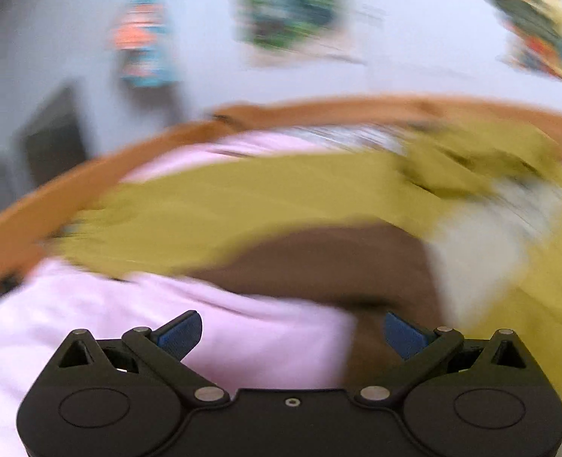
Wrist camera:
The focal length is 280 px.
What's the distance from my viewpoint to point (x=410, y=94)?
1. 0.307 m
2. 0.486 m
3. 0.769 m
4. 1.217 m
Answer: 2
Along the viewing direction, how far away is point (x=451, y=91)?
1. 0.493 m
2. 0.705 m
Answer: 1
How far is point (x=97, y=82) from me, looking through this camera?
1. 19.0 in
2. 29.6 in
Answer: 2
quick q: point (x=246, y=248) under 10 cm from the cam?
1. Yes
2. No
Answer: 2
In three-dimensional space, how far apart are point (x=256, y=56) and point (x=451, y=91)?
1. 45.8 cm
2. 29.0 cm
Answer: 1
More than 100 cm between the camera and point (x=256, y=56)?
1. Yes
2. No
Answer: 2
